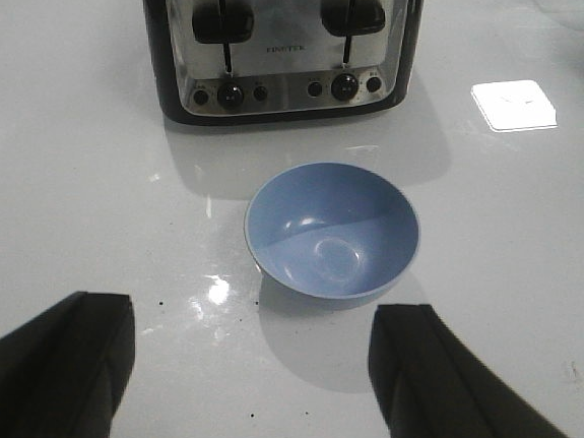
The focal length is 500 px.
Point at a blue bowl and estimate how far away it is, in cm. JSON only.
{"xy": [332, 231], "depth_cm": 43.8}
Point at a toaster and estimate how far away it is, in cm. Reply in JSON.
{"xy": [240, 60], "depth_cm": 48.0}
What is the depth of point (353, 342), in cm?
38.5
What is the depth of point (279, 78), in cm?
49.8
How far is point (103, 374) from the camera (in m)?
0.089
